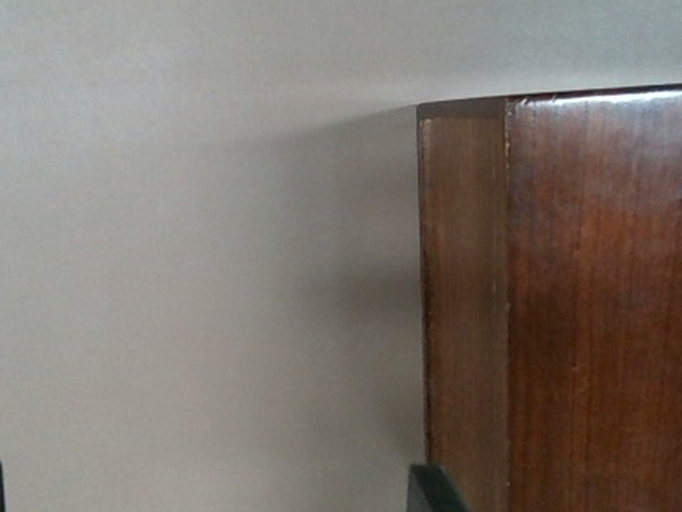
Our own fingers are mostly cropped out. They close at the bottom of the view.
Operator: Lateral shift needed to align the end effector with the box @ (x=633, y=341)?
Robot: Roughly 8.8 inches right for the box @ (x=633, y=341).
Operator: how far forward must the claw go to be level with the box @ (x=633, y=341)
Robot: Around 8.4 inches forward.
